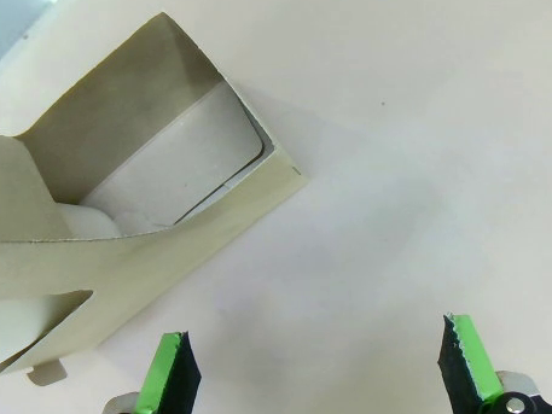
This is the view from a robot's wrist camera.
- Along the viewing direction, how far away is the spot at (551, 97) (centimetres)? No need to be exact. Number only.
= 22
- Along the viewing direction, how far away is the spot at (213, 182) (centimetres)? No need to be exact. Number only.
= 25
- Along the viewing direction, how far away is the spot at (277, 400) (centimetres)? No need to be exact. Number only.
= 23
